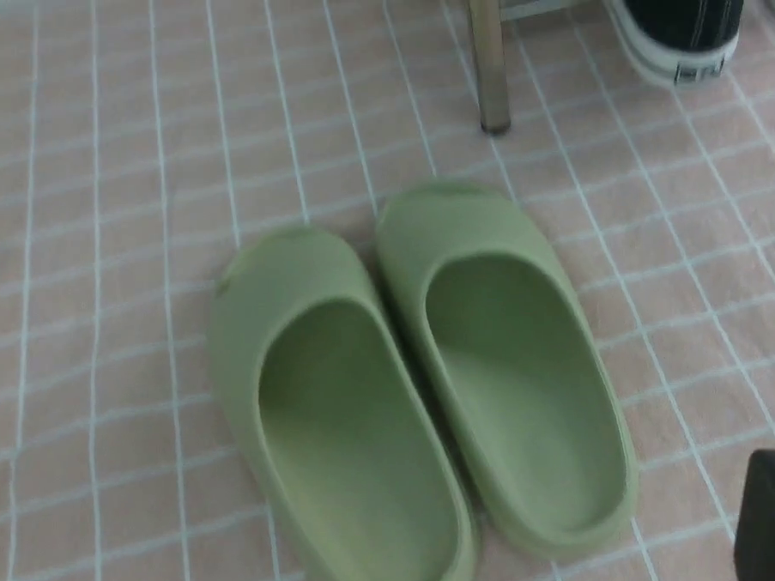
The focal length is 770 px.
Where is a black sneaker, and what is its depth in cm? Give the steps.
Position in the image: (676, 33)
Endpoints: (621, 42), (735, 42)
Size in pixels = 735 - 621 = 114 px
Actual size ≈ 6.9 cm
Distance from the camera = focal length * actual size / size in pixels = 770 * 6.9 / 114 = 46.6 cm
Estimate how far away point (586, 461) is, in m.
0.42
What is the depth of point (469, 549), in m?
0.39
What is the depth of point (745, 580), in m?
0.11
